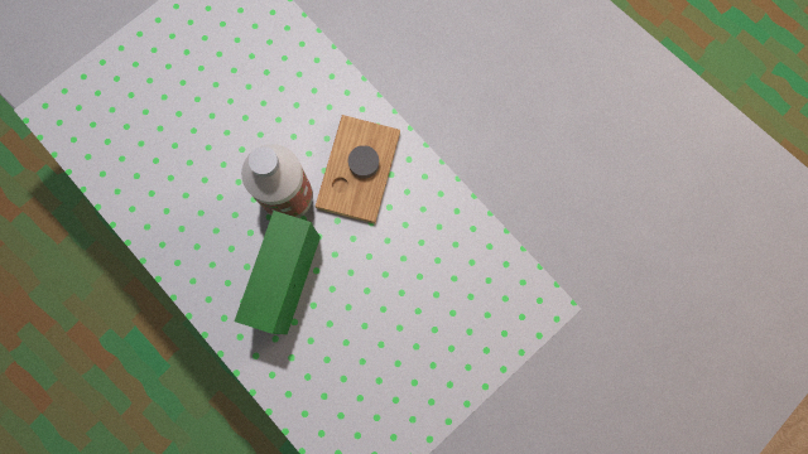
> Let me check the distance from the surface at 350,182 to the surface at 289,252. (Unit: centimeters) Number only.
15
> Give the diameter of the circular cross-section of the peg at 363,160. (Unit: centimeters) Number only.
4
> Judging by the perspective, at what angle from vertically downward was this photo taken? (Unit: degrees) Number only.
10
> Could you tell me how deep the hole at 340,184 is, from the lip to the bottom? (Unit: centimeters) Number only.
1
